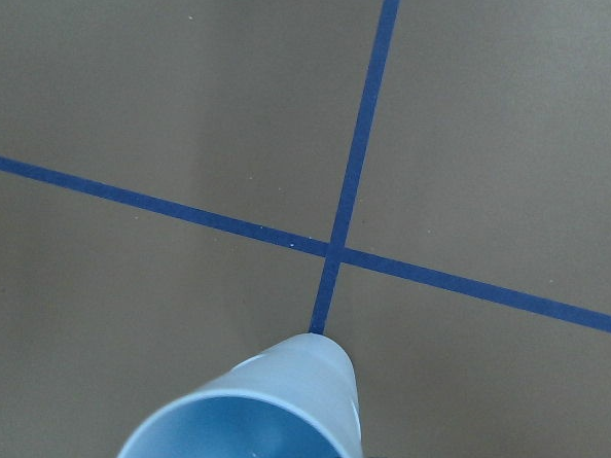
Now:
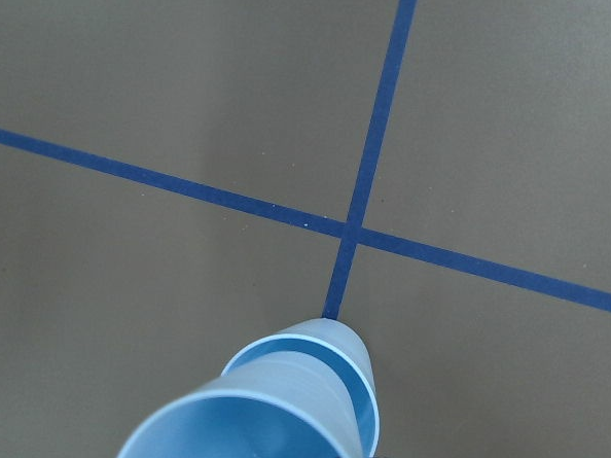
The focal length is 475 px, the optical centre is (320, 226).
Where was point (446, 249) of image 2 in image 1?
[424, 267]
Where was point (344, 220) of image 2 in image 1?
[327, 241]
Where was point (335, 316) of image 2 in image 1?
[321, 331]
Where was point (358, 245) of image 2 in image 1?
[341, 264]
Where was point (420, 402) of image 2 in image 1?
[401, 411]
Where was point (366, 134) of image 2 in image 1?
[347, 159]
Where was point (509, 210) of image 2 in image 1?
[481, 230]
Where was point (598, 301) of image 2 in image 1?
[563, 313]
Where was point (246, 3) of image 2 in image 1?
[232, 36]
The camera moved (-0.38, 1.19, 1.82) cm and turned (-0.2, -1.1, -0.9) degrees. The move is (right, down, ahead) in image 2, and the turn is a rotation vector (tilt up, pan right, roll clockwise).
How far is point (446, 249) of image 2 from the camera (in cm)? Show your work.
Same point in image 1: (424, 267)
Lens distortion: small
With the camera's turn undone = (424, 267) rotated by (0.2, 1.1, 0.9) degrees = (433, 267)
Disparity in y = 267 - 249 = 18 px
Pixels from centre = 267 - 226 = 41 px
Depth = (focal length × move down - pixels from centre × move ahead) / disparity = (475 × 1.19 - 41 × 1.82) / 18 = (565.25 - 74.62) / 18 = 490.63 / 18 = 27.3 cm
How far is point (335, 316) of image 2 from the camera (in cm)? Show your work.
Same point in image 1: (321, 331)
Lens distortion: small
With the camera's turn undone = (321, 331) rotated by (0.2, 1.1, 0.9) degrees = (328, 329)
Disparity in y = 329 - 316 = 13 px
Pixels from centre = 329 - 226 = 103 px
Depth = (focal length × move down - pixels from centre × move ahead) / disparity = (475 × 1.19 - 103 × 1.82) / 13 = (565.25 - 187.46) / 13 = 377.79 / 13 = 29.1 cm
